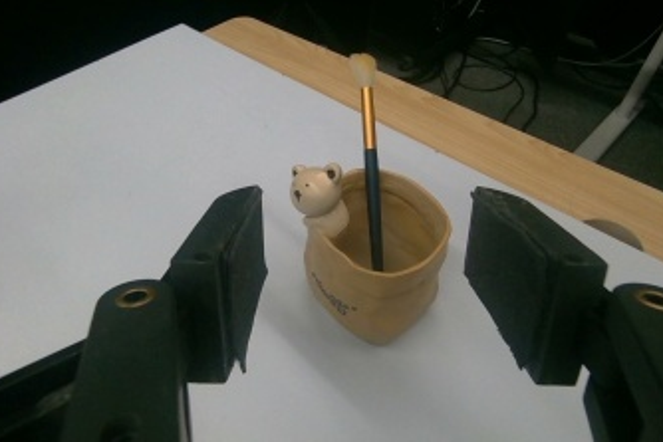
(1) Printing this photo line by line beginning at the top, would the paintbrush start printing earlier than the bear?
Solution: yes
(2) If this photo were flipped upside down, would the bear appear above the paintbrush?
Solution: yes
